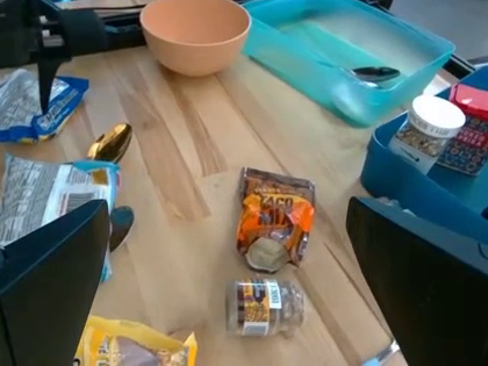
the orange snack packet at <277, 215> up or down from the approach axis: down
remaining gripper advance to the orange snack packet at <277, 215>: 21.5 centimeters
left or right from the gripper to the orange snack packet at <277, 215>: right
